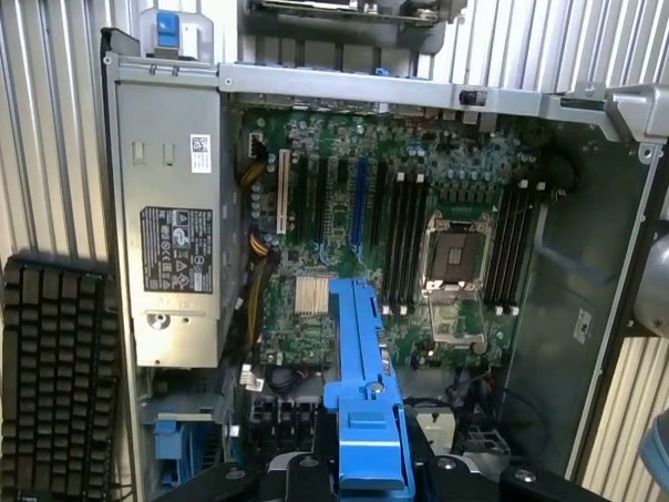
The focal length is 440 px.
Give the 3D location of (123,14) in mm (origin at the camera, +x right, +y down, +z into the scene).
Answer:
(-200, -224, 411)

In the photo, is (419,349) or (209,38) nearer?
(209,38)

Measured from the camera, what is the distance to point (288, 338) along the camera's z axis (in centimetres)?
51.6

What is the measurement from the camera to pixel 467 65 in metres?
0.461

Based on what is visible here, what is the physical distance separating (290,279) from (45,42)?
0.337 m

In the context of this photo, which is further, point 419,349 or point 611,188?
point 419,349

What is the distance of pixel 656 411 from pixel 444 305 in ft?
1.303

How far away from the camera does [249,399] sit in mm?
500

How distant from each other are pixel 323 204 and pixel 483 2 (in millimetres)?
261

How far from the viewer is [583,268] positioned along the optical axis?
424 mm

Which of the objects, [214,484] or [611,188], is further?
[611,188]

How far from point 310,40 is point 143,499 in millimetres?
458

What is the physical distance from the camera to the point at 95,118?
1.456ft

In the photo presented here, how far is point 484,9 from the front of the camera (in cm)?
44.6

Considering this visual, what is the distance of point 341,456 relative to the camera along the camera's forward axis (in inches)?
3.97

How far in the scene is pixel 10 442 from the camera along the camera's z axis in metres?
0.507

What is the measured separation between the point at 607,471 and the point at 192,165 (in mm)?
735

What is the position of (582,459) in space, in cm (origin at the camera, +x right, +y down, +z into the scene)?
(24.0, 20.2, 41.6)

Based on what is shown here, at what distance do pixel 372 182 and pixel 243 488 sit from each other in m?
0.407

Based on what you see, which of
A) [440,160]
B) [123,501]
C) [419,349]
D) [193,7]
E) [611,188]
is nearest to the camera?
[611,188]

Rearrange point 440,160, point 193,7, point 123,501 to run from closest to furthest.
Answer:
point 193,7 → point 440,160 → point 123,501

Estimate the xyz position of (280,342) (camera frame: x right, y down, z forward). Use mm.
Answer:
(-64, 110, 517)

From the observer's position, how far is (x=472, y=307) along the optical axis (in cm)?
52.6
